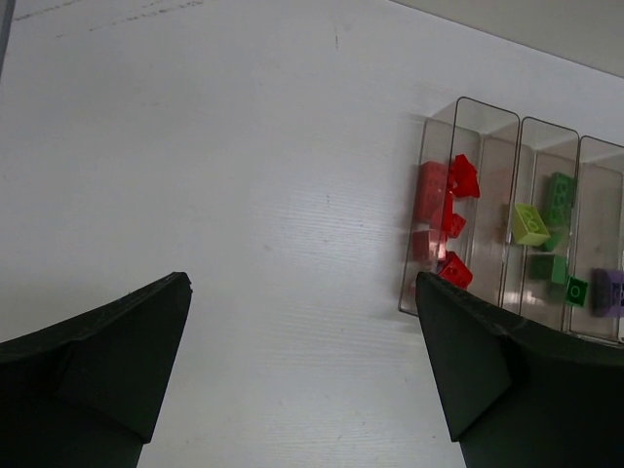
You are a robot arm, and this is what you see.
1. How far to the side of the end effector does the green lego located at (529, 229) lie? A rough figure will do.
Right: 251 millimeters.
2. How far does the hand need to go straight ahead to be even with the green lego located at (529, 229)? A rough figure will do.
198 millimeters.
